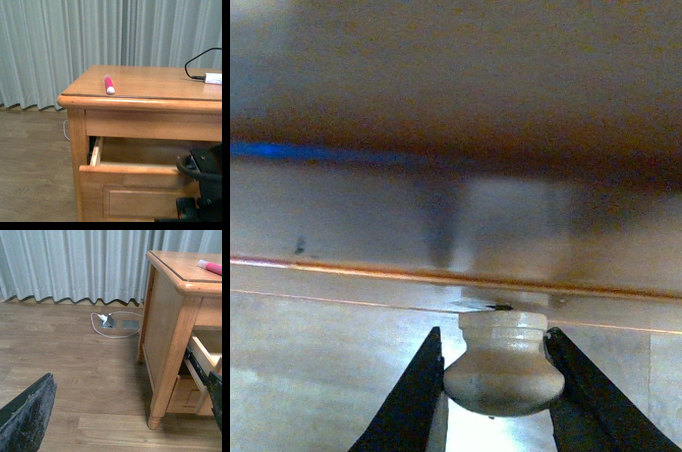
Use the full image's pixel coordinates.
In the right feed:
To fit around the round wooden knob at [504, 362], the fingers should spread 0.02 metres.
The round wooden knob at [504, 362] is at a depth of 0.08 metres.
